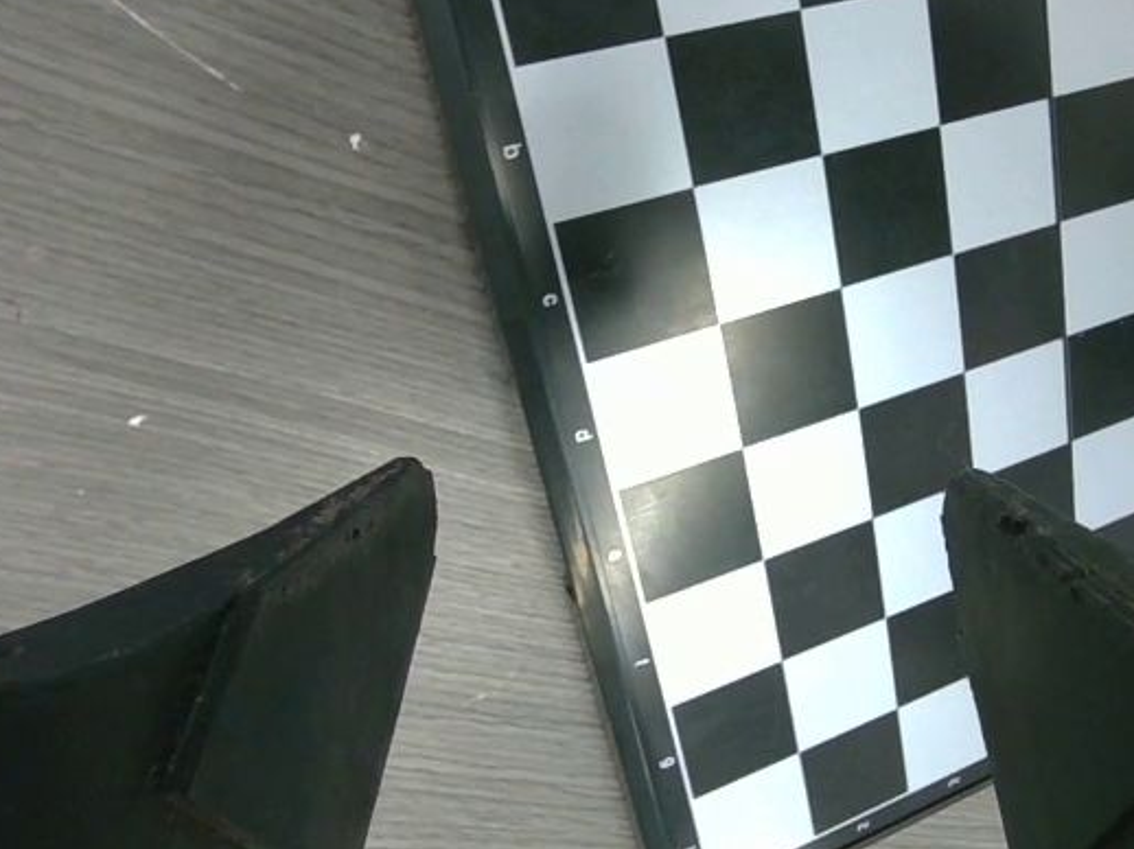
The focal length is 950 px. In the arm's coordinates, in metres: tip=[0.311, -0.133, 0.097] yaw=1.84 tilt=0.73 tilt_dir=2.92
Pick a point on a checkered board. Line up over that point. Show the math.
Checkered board: pixel (861, 77)
Where the gripper would land: (576, 384)
Error right in the image ≈ 0.066 m
Error up in the image ≈ 0.066 m
Image right, in the arm's axes = (cos(yaw), sin(yaw)) = (cos(1.84), sin(1.84)) = (-0.266, 0.964)
Image up, in the arm's axes = (-sin(yaw), cos(yaw)) = (-0.964, -0.266)
Move = error right * image right + error up * image up = 0.066 * (-0.266, 0.964) + 0.066 * (-0.964, -0.266) = (-0.081, 0.046) m
Goal = tip + move = (0.311, -0.133) + (-0.081, 0.046) = (0.230, -0.087) m
Distance to move = sqrt((-0.081)^2 + 0.046^2) = 0.093 m
Lined up before the move (within 0.02 m)? 0.093 >= 0.02, so no
